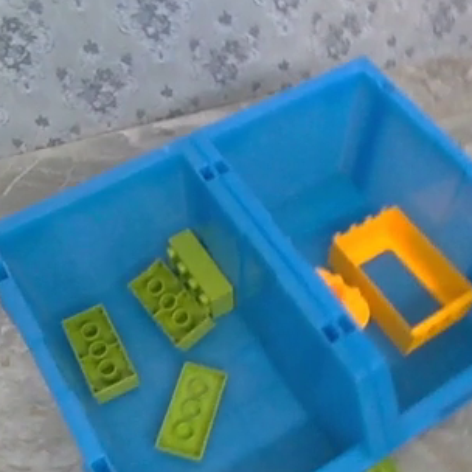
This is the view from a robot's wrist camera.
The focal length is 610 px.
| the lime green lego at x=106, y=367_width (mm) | 33 |
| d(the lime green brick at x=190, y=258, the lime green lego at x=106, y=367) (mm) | 100 |
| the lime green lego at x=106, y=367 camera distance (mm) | 428 |
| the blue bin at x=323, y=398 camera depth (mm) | 389 |
